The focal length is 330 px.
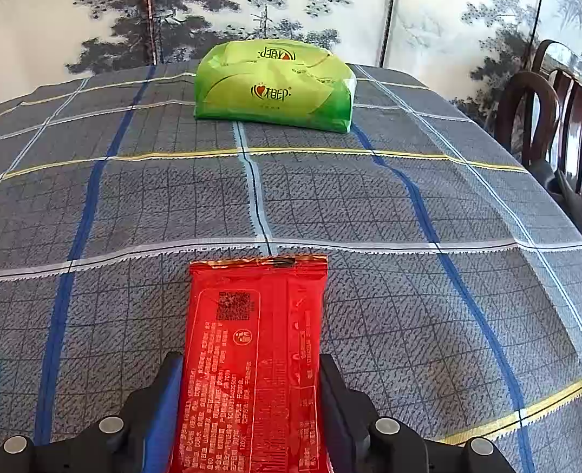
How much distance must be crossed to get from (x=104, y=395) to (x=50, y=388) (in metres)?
0.026

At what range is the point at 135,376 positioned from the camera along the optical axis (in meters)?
0.112

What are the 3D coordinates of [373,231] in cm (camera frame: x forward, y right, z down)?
(19.0, 4.8, -0.3)

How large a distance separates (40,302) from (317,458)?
144 millimetres

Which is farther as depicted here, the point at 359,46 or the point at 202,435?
the point at 359,46

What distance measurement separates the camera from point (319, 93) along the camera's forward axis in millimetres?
254

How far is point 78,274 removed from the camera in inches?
5.65

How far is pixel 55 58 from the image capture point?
0.465 meters

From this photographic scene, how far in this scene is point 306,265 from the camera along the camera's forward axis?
0.144 m

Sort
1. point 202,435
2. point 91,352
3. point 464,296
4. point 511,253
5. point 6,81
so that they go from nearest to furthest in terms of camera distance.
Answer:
point 202,435 < point 91,352 < point 464,296 < point 511,253 < point 6,81

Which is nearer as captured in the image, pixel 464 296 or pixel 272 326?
pixel 272 326

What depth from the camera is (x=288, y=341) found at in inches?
4.55

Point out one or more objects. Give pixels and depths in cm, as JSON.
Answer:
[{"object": "green tissue pack", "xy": [273, 88], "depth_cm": 25.1}, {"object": "red packet", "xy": [254, 380], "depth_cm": 10.4}]

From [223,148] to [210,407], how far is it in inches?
7.51

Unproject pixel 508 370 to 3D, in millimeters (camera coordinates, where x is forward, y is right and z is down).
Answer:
(132, 112, 62)

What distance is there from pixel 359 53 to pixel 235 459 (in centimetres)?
77.0

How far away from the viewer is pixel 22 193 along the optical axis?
0.617 feet

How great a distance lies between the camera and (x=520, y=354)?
139mm
